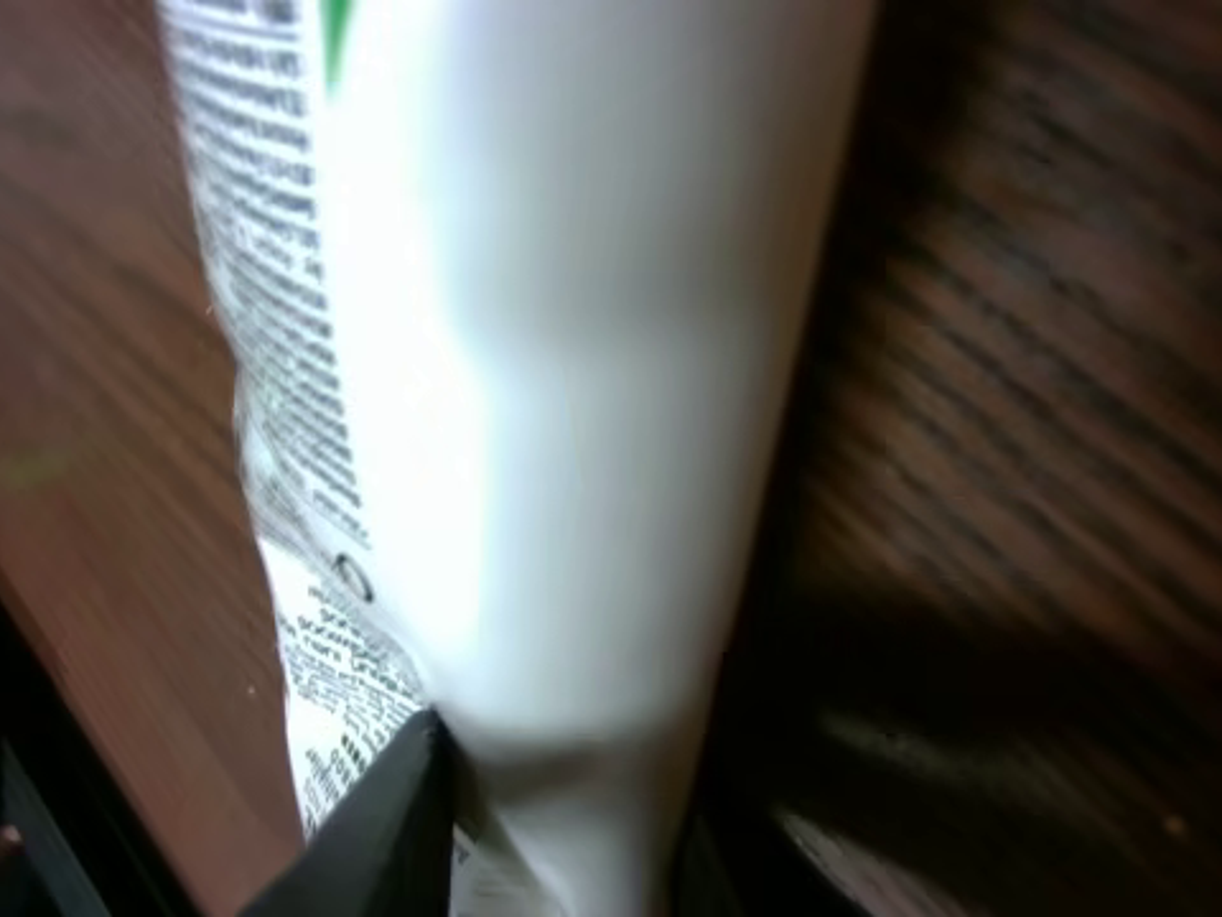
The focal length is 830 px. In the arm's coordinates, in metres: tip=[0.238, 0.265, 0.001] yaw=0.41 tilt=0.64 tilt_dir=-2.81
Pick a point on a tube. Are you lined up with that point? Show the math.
Tube: at (512, 182)
Spot straight below the gripper: (550, 758)
Error right in the image ≈ 0.000 m
Error up in the image ≈ 0.063 m
Image right, in the arm's axes = (cos(yaw), sin(yaw)) = (cos(0.41), sin(0.41)) = (0.917, 0.399)
Image up, in the arm's axes = (-sin(yaw), cos(yaw)) = (-0.399, 0.917)
Move = error right × image right + error up × image up = 0.000 × (0.917, 0.399) + 0.063 × (-0.399, 0.917) = (-0.025, 0.058) m
New position = tip + move = (0.238, 0.265) + (-0.025, 0.058) = (0.213, 0.323) m
Distance to move = √((-0.025)² + 0.058²) = 0.063 m
Lined up (within 0.02 m)? 0.063 ≥ 0.02, so no
